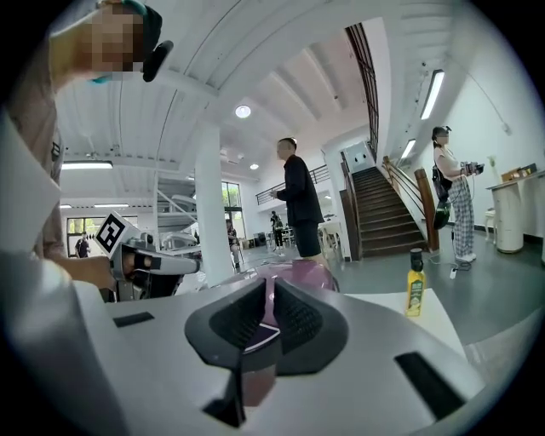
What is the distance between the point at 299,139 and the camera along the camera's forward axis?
22.884 ft

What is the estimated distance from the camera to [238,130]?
18.694ft

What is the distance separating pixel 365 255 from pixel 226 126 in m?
7.080

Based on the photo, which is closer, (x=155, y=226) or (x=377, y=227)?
(x=155, y=226)

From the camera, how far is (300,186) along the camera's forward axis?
110.6 centimetres

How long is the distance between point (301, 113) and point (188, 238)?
731.2cm

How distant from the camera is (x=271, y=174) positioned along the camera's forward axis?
28.316 ft

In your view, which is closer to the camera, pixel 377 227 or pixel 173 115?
pixel 173 115

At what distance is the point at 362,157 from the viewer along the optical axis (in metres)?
5.895

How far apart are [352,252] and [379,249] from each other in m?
0.504

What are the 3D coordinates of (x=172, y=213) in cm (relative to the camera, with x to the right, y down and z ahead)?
(-110.5, -3.3, 122.2)

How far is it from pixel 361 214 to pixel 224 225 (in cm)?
323.8

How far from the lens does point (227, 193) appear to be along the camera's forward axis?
7.840m

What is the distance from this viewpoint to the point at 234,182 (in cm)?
817.1

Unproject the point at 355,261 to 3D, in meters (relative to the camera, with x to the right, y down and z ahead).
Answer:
(1.511, 0.810, 2.029)

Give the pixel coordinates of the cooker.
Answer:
(302, 271)

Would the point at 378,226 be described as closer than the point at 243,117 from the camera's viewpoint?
Yes

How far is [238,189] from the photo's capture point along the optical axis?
8256mm
